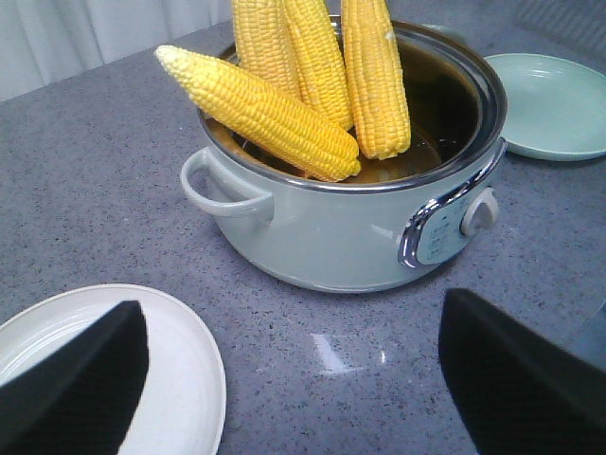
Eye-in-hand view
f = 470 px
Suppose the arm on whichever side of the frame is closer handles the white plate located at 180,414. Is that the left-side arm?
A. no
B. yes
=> B
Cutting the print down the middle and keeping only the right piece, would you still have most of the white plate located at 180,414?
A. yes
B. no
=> B
